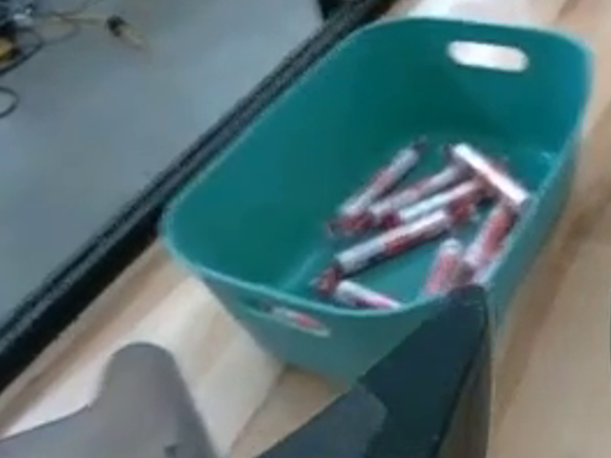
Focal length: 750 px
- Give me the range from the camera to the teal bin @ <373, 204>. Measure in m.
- It's about 0.418 m away.
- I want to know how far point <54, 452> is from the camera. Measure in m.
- Close to 0.312 m.
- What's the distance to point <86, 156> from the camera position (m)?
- It's roughly 2.314 m from the lens.
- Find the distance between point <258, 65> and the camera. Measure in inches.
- 96.7 in from the camera.
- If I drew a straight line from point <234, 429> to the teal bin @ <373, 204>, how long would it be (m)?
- About 0.138 m apart.
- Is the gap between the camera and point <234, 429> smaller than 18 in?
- Yes.
